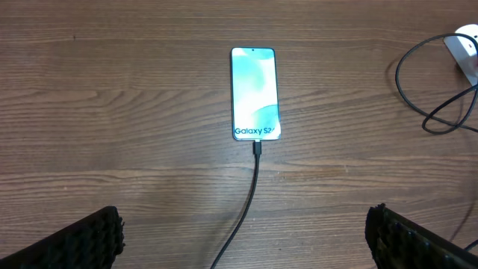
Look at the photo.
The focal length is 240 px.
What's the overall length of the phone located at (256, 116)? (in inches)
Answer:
The real-world length of the phone located at (256, 116) comes to approximately 6.1 in.
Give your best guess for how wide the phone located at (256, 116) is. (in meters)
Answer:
The real-world width of the phone located at (256, 116) is close to 0.074 m.
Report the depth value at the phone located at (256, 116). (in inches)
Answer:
The camera is separated from the phone located at (256, 116) by 15.3 in.
